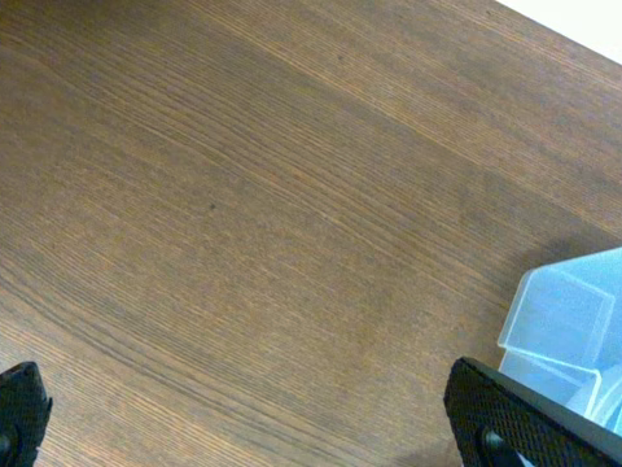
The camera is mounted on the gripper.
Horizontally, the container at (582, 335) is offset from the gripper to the right.
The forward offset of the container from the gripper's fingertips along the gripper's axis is 18.5 cm.
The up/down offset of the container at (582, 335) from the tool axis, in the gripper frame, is 14.0 cm down.
